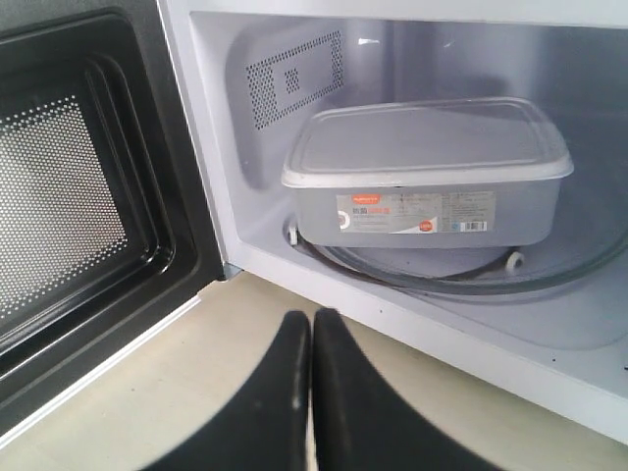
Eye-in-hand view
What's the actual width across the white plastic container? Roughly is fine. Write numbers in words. eighteen centimetres
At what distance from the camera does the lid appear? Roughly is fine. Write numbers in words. thirty-three centimetres
